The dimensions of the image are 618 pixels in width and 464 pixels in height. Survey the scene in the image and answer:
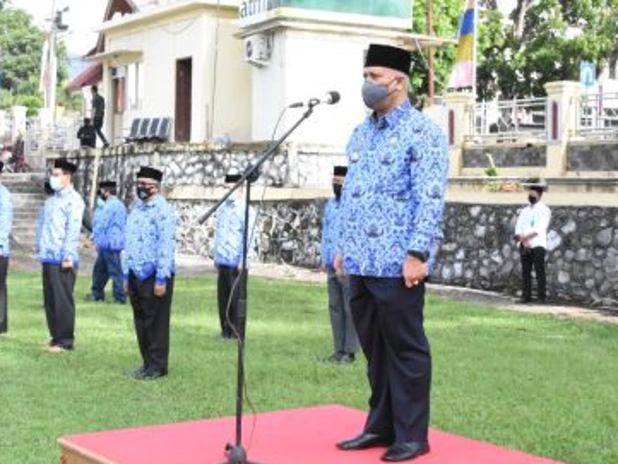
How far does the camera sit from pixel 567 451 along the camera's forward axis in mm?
6843

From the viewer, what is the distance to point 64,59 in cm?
6864

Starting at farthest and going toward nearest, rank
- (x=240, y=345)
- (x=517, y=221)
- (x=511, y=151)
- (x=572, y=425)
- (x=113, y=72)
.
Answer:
(x=113, y=72), (x=511, y=151), (x=517, y=221), (x=572, y=425), (x=240, y=345)

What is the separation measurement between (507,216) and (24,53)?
51751 mm

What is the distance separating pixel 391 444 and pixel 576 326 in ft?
28.3

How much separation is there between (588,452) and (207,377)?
3.53 meters

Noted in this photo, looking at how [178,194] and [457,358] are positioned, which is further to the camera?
[178,194]

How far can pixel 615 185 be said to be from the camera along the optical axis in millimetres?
17463

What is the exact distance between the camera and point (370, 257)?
508 centimetres

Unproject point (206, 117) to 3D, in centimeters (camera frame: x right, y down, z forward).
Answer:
(-242, -270, 2588)

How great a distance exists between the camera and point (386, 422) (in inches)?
205

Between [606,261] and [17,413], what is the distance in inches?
389

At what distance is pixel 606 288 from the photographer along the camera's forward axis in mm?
15299

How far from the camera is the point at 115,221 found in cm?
1443

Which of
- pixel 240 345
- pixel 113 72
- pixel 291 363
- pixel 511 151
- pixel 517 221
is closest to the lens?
pixel 240 345

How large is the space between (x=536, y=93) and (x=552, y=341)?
2241cm

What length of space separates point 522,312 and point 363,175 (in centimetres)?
991

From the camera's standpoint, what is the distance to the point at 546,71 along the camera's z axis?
3277 centimetres

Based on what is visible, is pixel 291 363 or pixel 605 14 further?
pixel 605 14

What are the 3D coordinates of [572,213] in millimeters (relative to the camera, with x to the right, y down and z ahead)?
(3765, -271, 15892)

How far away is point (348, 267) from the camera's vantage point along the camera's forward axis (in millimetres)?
5236

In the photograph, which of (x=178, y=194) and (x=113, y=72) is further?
(x=113, y=72)

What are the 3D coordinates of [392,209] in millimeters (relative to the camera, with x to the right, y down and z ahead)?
(385, -103, 5080)
